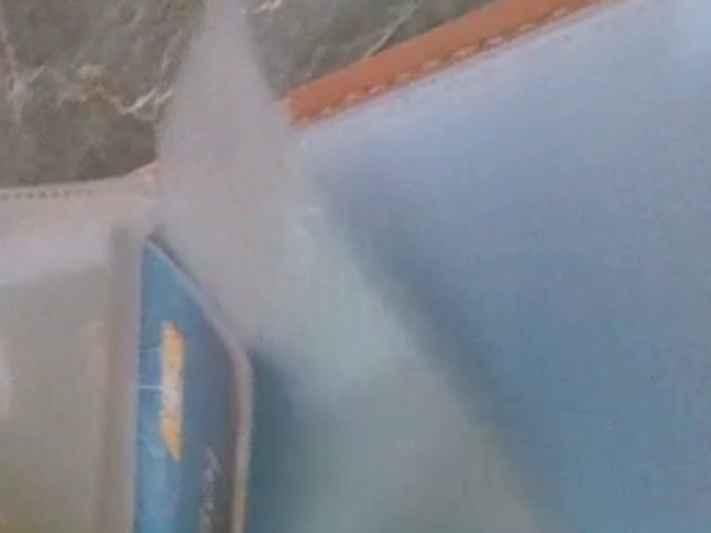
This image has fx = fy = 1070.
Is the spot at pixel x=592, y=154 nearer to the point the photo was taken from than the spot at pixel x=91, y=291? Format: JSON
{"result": true}
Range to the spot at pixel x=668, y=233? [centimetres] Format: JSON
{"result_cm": 8.9}
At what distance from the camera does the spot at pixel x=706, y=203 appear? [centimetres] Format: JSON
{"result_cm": 8.7}
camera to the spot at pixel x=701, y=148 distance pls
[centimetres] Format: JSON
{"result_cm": 8.7}
